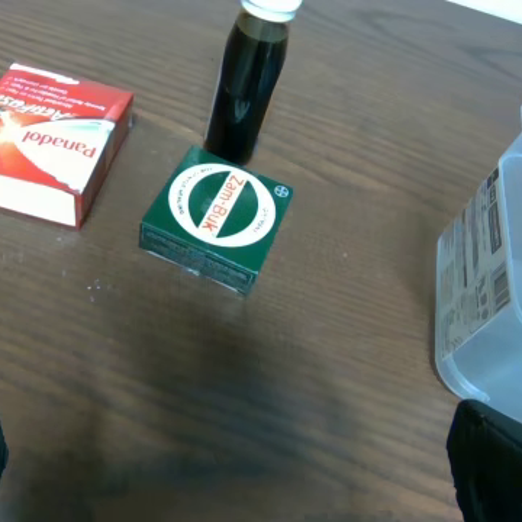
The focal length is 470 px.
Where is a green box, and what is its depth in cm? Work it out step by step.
Location: (209, 225)
Edges: (159, 193), (272, 243)
Size in pixels = √((272 − 159)² + (243 − 193)²) = 124 px
Physical size ≈ 6.2 cm
Depth = focal length × physical size / size in pixels = 470 × 6.2 / 124 = 23.5 cm
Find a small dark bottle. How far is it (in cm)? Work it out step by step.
Location: (255, 51)
Edges: (221, 68), (274, 83)
Size in pixels = √((274 − 221)² + (83 − 68)²) = 55 px
Physical size ≈ 2.9 cm
Depth = focal length × physical size / size in pixels = 470 × 2.9 / 55 = 24.8 cm
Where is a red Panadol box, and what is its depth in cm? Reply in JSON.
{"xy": [29, 151], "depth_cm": 23.4}
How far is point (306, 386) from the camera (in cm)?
22.1
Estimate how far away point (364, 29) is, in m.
0.43
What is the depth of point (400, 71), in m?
0.40
